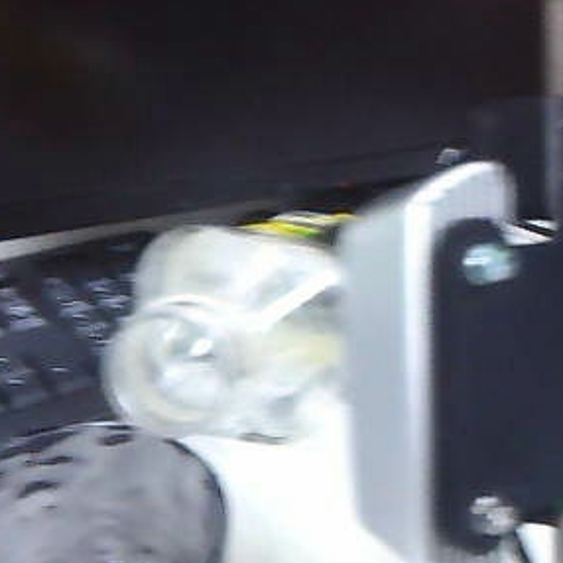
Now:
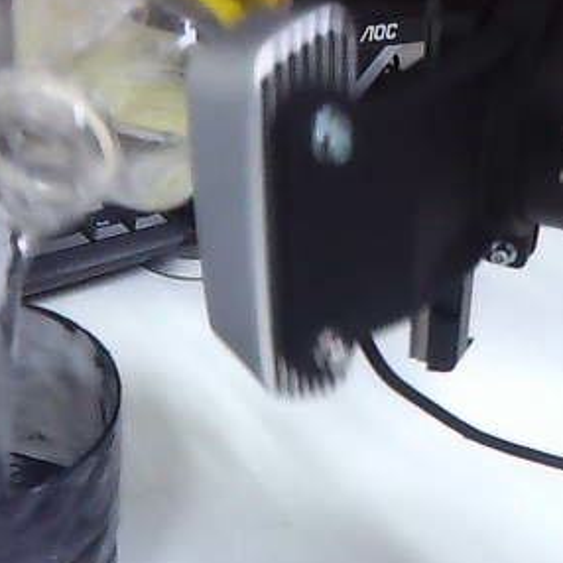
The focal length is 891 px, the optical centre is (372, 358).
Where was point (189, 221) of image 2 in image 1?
hidden
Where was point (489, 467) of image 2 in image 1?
out of view
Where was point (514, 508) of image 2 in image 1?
out of view
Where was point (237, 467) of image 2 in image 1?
out of view
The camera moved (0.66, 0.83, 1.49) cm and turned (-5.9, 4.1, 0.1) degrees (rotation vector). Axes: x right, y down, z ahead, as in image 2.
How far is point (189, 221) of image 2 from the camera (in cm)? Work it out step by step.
Match in image 1: hidden, so can't triangulate
Depth by eye ~ 41.1 cm
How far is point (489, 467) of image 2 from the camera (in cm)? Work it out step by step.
Match in image 1: out of view, so can't triangulate
Depth by eye ~ 35.5 cm
